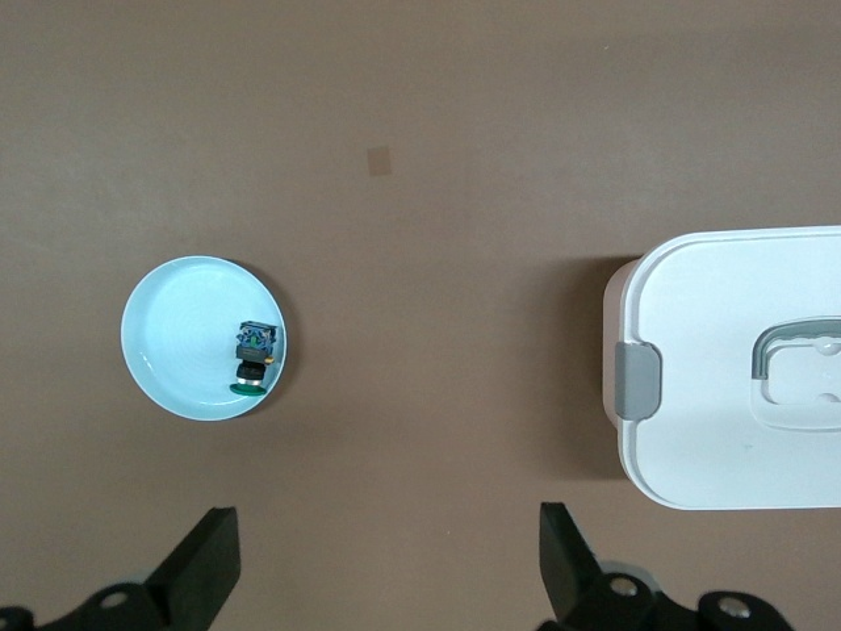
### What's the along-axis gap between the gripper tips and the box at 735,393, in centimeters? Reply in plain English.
The along-axis distance from the fingertips to the box at 735,393 works out to 25.5 cm.

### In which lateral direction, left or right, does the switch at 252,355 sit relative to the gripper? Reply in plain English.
Aligning the TCP with the switch at 252,355 requires a shift to the left.

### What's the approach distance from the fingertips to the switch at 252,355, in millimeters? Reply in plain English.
The along-axis distance from the fingertips to the switch at 252,355 works out to 381 mm.

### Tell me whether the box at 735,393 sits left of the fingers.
No

